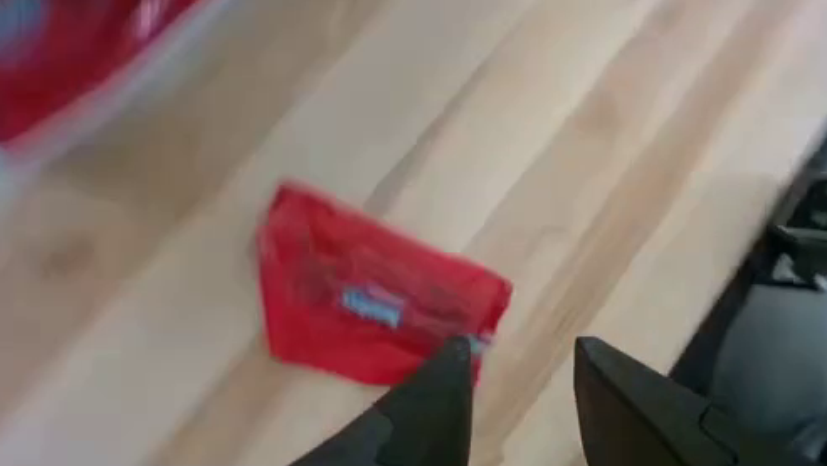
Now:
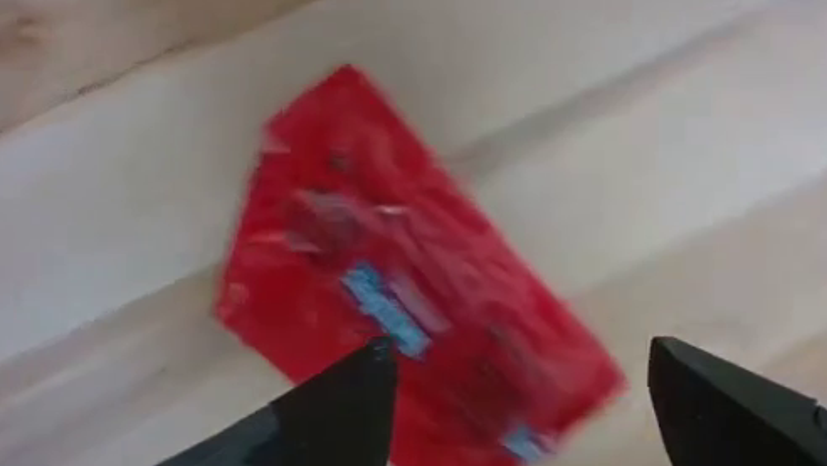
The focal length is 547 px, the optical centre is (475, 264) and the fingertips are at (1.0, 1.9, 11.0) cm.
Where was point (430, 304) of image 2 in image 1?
[394, 292]
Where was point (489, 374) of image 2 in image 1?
[441, 315]
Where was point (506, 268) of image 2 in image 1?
[422, 253]
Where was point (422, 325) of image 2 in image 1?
[394, 305]
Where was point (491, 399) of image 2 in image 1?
[448, 328]
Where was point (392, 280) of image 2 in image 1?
[367, 289]
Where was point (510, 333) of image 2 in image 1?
[442, 288]
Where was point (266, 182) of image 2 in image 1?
[272, 269]
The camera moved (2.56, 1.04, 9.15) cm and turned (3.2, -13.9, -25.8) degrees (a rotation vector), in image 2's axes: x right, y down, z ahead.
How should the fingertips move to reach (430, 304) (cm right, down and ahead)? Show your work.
Same point in image 1: (394, 292)
Lens distortion: small
With the camera's turn undone = (394, 292) rotated by (-3.2, 13.9, 25.8) degrees = (512, 313)
Shift in x = 512 - 430 = 82 px
Pixels from centre = 512 - 475 = 37 px
Depth = (focal length · move right - pixels from centre · move ahead) / shift = (547 · 2.56 - 37 · 9.15) / 82 = (1400.32 - 338.55) / 82 = 1061.77 / 82 = 12.9 cm
Right of the camera = (x - centre x) · depth / focal length = (430 - 475) · 12.9 / 547 = -1.1 cm
Down from the camera = (y - centre y) · depth / focal length = (304 - 264) · 12.9 / 547 = 0.9 cm
From the fingertips = (right, down, depth) - fingertips = (-1.1, 0.9, 12.9) - (1.0, 1.9, 11.0) = (-2.1, -1.0, 1.9) cm
Would closing now pinch that exact spot? no
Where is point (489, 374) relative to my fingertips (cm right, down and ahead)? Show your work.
Same point in image 1: (441, 315)
Lens distortion: small
With the camera's turn undone = (441, 315) rotated by (-3.2, 13.9, 25.8) degrees = (544, 355)
Shift in x = 544 - 489 = 55 px
Pixels from centre = 544 - 475 = 69 px
Depth = (focal length · move right - pixels from centre · move ahead) / shift = (547 · 2.56 - 69 · 9.15) / 55 = (1400.32 - 631.35) / 55 = 768.97 / 55 = 14.0 cm
Right of the camera = (x - centre x) · depth / focal length = (489 - 475) · 14.0 / 547 = 0.4 cm
Down from the camera = (y - centre y) · depth / focal length = (374 - 264) · 14.0 / 547 = 2.8 cm
From the fingertips = (right, down, depth) - fingertips = (0.4, 2.8, 14.0) - (1.0, 1.9, 11.0) = (-0.6, 0.9, 3.0) cm
Would closing now pinch that exact spot? no
